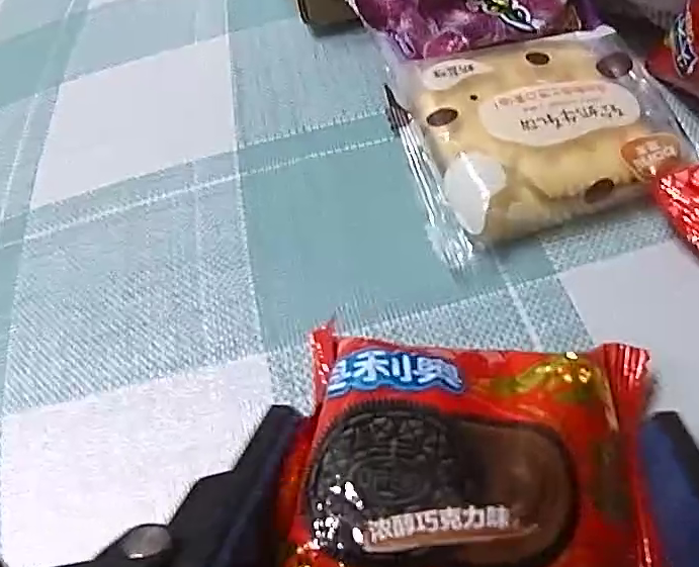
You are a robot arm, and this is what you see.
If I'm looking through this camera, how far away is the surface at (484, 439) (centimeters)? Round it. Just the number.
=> 11
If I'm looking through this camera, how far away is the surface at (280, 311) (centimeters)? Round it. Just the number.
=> 19
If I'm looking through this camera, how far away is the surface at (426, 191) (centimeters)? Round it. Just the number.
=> 21
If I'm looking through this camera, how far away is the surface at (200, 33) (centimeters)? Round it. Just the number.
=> 31
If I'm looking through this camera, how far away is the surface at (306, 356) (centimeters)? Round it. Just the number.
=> 18
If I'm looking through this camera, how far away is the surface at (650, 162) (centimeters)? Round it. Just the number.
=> 18
